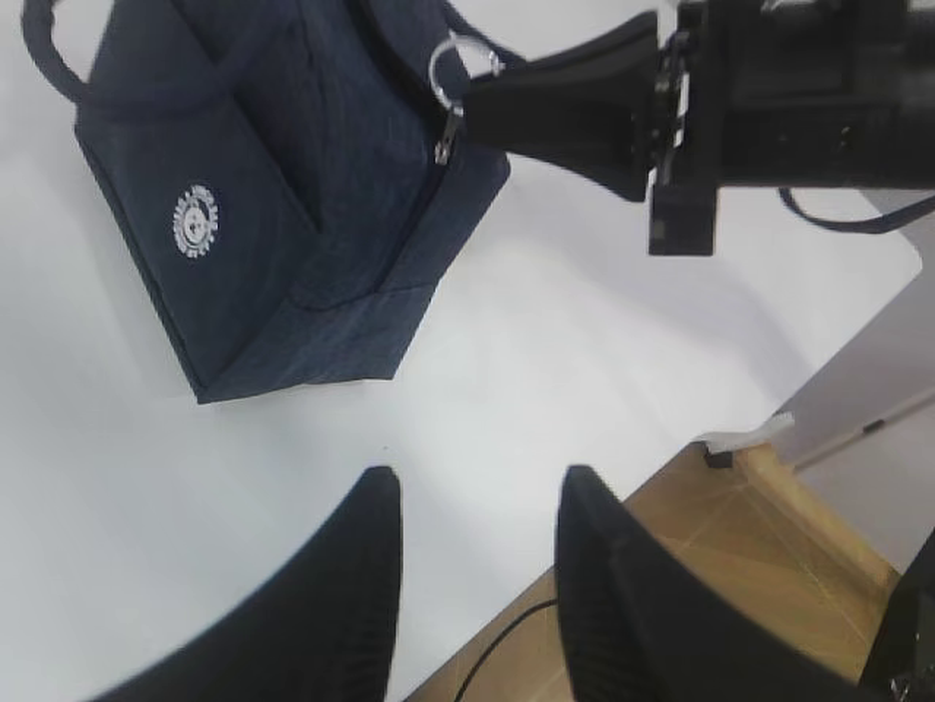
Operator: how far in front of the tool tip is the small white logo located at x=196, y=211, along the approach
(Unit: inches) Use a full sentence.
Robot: The forward offset of the small white logo located at x=196, y=211 from the gripper's fingertips along the tool axis is 9 in.
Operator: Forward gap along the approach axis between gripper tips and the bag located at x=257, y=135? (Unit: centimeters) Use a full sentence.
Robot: Along the tool axis, the bag located at x=257, y=135 sits beyond the tool tip by 19 cm.
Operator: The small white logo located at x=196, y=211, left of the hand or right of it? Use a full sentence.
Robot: From the hand's current position, the small white logo located at x=196, y=211 is to the left.
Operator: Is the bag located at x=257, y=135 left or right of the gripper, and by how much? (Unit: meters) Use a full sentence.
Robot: The left-right offset of the bag located at x=257, y=135 with respect to the end effector is 0.09 m left.
